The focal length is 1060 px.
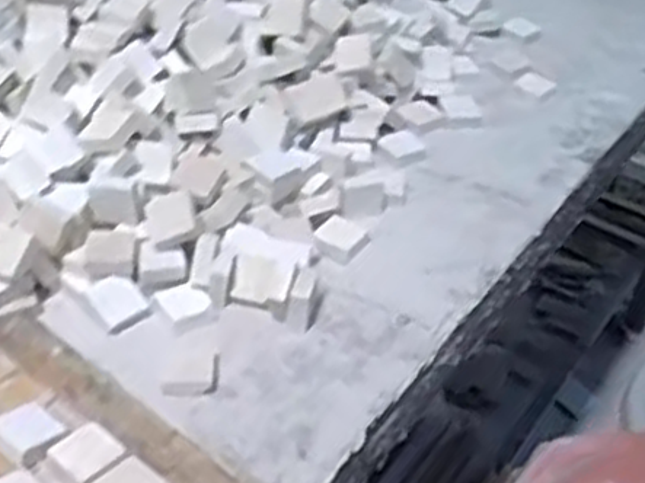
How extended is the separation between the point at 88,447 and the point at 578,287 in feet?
3.83

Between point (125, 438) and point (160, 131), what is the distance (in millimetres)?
207

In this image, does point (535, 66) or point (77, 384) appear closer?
point (77, 384)

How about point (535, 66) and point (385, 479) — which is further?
point (385, 479)

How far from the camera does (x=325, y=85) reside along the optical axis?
0.67 metres

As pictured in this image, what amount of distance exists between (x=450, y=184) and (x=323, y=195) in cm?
9.4

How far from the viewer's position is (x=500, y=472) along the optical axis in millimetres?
961

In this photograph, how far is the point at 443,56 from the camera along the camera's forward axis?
75.8 centimetres

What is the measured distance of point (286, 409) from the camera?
1.699ft

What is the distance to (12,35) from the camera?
632 millimetres

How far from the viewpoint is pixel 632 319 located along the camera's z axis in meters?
1.49

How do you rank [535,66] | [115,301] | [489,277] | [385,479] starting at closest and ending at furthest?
[115,301] → [489,277] → [535,66] → [385,479]

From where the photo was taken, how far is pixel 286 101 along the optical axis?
0.66 m

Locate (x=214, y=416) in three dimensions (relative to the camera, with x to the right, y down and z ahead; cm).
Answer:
(-5.1, 8.3, 50.9)

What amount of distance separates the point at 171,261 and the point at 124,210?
1.46 inches

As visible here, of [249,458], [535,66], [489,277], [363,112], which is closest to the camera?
[249,458]

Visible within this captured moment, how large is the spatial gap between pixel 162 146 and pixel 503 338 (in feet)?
3.07

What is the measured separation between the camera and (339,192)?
0.63 m

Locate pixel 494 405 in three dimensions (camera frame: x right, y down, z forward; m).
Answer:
(0.222, 0.211, 1.376)

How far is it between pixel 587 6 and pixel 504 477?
418 mm

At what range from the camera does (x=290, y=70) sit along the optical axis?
659 mm

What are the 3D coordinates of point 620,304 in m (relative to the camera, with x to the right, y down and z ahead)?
(0.422, 0.090, 1.496)

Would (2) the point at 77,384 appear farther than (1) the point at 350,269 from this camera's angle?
No
